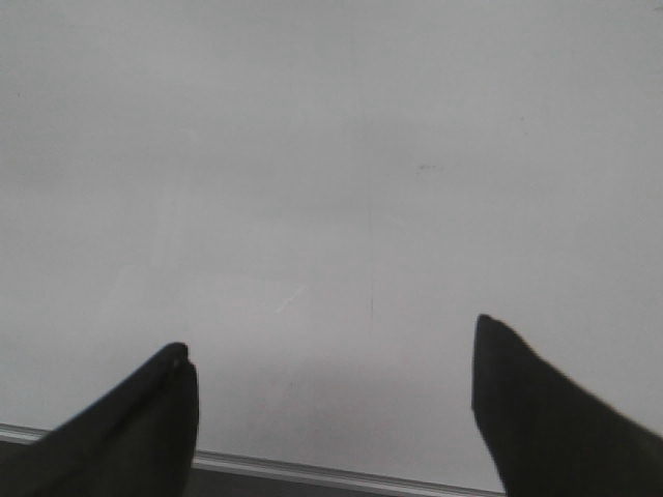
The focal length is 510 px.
**Before grasping the whiteboard at [332, 124], what lateral and vertical alignment move is needed (mm)?**
2 mm to the left, then 30 mm up

**What's the approach-axis offset to the whiteboard at [332, 124] from the fingertips (mm)?**
185 mm

